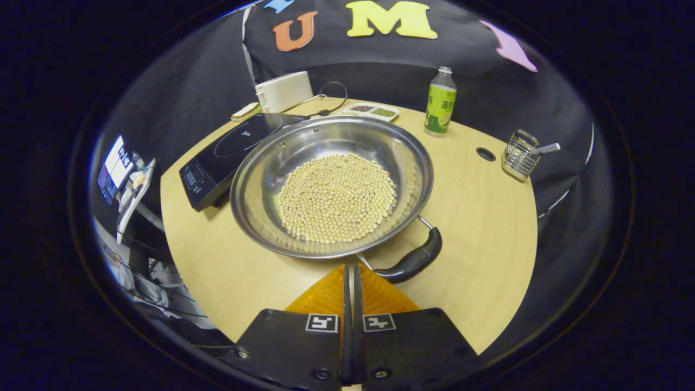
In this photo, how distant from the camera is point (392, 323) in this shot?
60 mm

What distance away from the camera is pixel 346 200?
255 millimetres

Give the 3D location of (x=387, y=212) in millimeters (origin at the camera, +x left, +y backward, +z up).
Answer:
(-52, -233, -20)

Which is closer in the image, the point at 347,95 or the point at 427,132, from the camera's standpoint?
the point at 427,132

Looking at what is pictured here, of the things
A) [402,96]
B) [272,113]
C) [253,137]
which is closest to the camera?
[253,137]

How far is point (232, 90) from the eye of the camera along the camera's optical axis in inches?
24.10

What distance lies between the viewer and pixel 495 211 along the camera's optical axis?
0.735ft

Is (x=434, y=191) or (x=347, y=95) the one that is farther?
(x=347, y=95)

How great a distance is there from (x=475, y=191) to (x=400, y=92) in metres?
0.528

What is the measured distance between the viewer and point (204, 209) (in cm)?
28.7

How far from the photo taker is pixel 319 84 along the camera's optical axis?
25.30 inches

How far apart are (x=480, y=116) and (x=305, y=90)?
2.280 ft

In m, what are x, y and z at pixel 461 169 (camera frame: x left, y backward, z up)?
(-0.229, -0.296, 0.069)

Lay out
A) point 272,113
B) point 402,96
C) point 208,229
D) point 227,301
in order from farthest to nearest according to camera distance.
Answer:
point 402,96
point 272,113
point 208,229
point 227,301

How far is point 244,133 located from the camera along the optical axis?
38.0 cm

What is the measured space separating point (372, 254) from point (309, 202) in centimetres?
12.6

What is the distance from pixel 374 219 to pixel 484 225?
18.4cm

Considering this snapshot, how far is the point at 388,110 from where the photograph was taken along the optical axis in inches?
18.21

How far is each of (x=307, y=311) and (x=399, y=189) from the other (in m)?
0.212

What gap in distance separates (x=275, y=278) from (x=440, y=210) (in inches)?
10.54

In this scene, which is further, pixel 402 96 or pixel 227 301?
pixel 402 96

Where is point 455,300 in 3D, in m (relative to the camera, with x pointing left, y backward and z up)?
(-0.135, -0.154, -0.145)

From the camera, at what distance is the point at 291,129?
277mm
